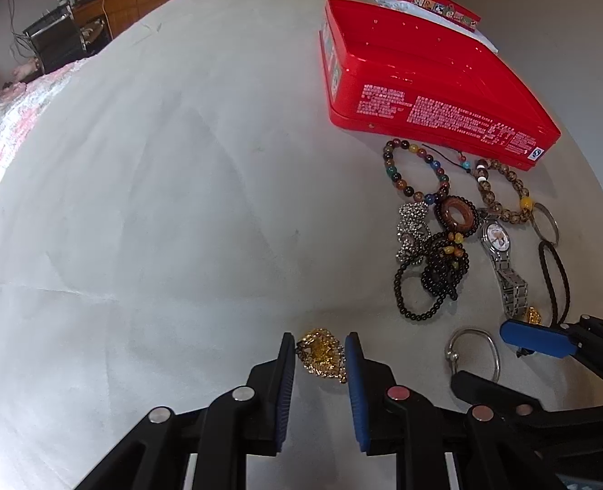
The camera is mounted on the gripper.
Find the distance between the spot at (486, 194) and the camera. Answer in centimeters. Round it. 20 cm, roughly.
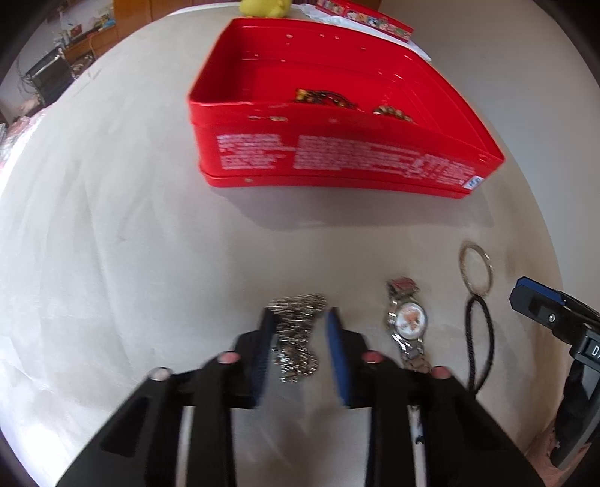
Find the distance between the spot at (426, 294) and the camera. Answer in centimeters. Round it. 14 cm, roughly.
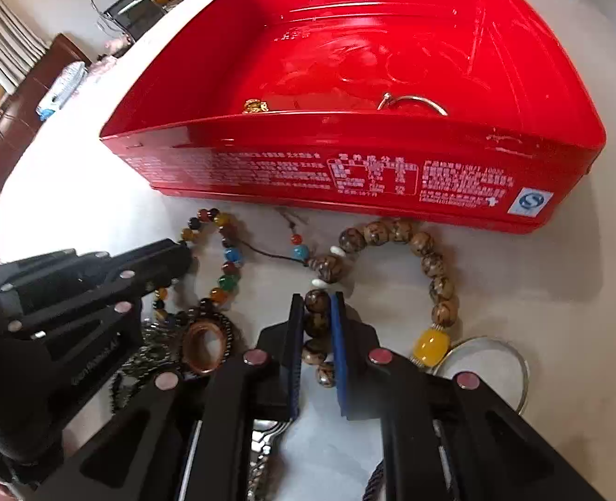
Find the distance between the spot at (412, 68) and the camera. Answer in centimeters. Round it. 17 cm, roughly.
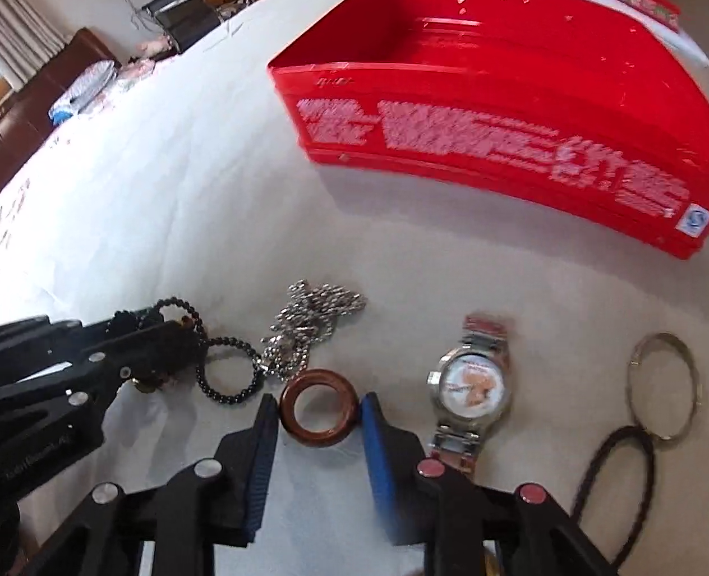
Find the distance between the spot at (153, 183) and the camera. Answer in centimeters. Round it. 24 cm, roughly.
